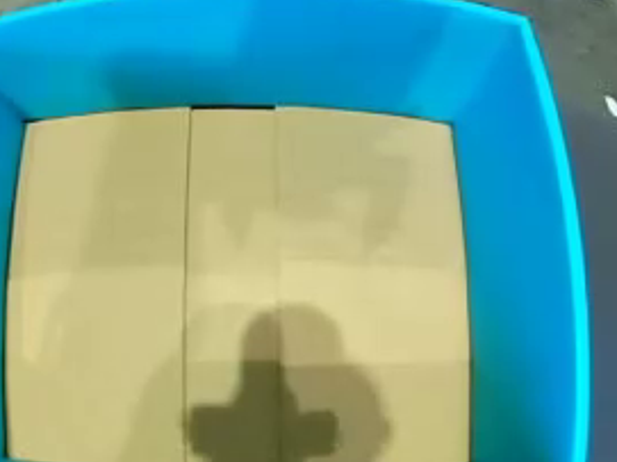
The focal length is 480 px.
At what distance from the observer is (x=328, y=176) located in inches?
14.53

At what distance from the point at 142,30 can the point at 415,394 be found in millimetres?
315

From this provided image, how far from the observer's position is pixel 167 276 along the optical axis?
1.105 ft

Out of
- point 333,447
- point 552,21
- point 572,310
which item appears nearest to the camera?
point 572,310

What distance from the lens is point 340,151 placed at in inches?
14.78

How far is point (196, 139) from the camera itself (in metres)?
0.367

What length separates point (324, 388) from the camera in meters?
0.328

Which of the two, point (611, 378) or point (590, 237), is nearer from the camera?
point (611, 378)

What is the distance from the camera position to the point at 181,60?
0.315 m

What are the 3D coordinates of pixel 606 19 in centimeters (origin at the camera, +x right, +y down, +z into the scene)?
(121.9, -97.3, 159.1)

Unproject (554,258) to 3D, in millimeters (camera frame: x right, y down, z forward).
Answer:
(136, 7, 244)

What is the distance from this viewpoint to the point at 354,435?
1.052 feet

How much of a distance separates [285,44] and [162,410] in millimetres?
267

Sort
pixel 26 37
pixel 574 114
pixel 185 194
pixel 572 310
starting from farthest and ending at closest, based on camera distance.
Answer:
pixel 574 114 → pixel 185 194 → pixel 26 37 → pixel 572 310

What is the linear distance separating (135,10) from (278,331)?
0.779 feet

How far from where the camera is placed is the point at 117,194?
0.349 m

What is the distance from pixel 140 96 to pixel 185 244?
0.412 ft

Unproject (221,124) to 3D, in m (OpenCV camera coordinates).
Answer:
(-0.066, -0.087, 0.373)

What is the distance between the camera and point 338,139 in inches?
14.88

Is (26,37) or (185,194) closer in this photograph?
(26,37)

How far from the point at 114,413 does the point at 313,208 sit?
0.209 m

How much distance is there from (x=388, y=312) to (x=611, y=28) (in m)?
1.959
